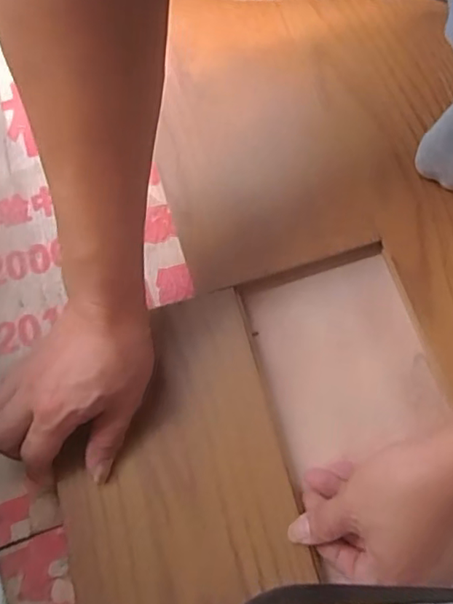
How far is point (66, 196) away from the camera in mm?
354

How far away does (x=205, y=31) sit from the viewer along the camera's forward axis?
22.00 inches

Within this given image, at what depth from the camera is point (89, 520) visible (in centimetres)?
42.5

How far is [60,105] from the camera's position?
13.01 inches

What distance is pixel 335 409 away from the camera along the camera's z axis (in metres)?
0.458

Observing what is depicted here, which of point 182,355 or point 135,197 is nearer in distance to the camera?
point 135,197

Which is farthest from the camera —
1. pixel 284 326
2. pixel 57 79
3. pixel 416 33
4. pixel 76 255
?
pixel 416 33

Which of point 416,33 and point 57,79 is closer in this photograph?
point 57,79

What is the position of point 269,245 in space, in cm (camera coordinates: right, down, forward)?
(3.7, -4.8, 48.2)

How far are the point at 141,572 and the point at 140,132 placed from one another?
303 mm

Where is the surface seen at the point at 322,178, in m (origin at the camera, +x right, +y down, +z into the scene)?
(0.087, -0.111, 0.504)

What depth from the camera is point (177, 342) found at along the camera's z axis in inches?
18.13

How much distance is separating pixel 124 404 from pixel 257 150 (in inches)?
10.31

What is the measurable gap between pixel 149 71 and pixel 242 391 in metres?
0.241

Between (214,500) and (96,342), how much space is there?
0.474ft

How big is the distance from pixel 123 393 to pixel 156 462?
2.71 inches

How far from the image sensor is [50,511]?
1.465 feet

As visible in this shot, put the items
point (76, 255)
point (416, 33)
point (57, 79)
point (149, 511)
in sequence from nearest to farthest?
point (57, 79) < point (76, 255) < point (149, 511) < point (416, 33)

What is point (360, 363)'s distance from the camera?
1.534 ft

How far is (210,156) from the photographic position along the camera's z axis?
0.518m

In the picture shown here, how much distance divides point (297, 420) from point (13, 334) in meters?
0.248

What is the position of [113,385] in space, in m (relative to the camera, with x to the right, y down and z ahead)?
(-0.076, 0.056, 0.394)

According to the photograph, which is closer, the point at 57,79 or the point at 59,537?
the point at 57,79
